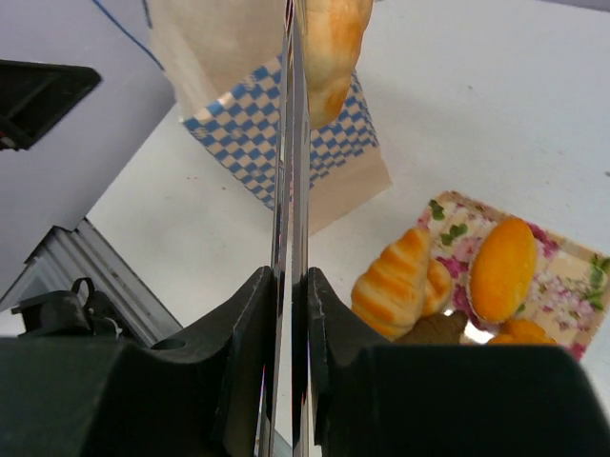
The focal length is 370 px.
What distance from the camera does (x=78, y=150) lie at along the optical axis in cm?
71.3

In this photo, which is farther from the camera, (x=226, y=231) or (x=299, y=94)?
(x=226, y=231)

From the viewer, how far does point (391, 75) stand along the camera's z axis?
58.6 centimetres

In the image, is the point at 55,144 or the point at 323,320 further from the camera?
the point at 55,144

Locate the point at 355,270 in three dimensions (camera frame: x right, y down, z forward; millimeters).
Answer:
(67, 49, 499)

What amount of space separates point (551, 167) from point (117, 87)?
73.6 cm

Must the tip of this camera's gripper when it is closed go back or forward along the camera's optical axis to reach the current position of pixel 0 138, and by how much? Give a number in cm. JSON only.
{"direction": "forward", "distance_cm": 12.7}

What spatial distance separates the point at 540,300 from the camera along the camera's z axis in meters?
0.41

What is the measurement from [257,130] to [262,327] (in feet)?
0.85

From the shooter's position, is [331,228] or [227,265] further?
[227,265]

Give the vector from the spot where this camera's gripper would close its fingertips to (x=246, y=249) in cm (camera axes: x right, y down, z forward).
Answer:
(-8.4, 0.8, 42.6)

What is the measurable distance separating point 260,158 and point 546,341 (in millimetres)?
337

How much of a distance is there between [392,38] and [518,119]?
0.25 meters

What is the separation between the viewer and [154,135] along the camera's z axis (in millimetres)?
753

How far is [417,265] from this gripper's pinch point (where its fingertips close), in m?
0.26

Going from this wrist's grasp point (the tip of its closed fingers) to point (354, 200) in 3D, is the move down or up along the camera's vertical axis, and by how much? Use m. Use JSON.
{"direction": "up", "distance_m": 0.062}

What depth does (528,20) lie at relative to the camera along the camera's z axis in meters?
0.53

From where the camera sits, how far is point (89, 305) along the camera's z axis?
62.4cm

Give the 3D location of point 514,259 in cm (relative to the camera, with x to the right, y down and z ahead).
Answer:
(21.5, 2.6, 38.1)

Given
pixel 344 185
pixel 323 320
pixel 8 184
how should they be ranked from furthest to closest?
pixel 8 184 → pixel 344 185 → pixel 323 320

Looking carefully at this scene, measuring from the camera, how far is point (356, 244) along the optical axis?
1.677 ft

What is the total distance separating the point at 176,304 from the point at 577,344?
526 millimetres

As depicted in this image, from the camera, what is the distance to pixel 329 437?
0.06 meters

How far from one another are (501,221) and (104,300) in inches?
25.05

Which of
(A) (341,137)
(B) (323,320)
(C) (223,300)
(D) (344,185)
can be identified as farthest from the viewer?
(C) (223,300)

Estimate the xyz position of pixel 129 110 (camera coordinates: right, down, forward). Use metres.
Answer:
(-0.355, -0.248, 0.745)

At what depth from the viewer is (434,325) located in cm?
39.5
